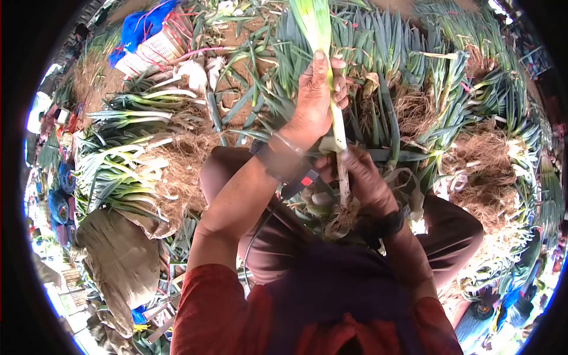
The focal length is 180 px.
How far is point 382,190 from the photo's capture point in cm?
30.0

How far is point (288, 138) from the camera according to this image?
0.245 metres

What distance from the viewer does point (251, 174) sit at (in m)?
0.254

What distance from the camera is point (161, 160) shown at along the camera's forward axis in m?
0.566

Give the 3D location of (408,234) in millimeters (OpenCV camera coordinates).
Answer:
(208, 108, 296)

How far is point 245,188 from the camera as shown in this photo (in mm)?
254

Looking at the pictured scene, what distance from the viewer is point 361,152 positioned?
319mm

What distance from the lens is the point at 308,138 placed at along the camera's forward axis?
254 millimetres

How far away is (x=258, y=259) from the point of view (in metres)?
0.336

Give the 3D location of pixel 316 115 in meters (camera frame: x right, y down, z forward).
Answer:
(0.022, -0.088, 0.242)

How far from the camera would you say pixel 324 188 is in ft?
1.894

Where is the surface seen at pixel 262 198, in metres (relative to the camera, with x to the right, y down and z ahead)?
(-0.057, 0.029, 0.268)
